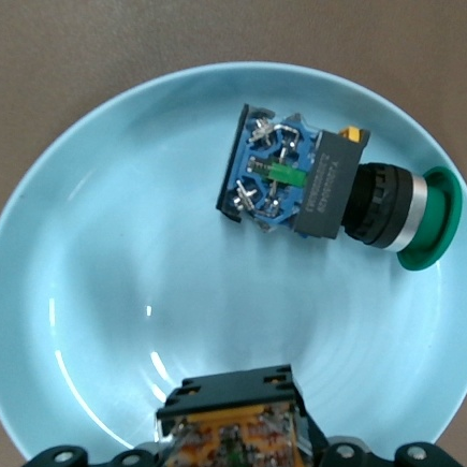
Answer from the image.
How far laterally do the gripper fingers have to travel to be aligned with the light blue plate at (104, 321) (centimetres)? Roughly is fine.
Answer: Left: 6 cm
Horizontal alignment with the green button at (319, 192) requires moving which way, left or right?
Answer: Right
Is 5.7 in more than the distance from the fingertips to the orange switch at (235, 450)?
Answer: Yes
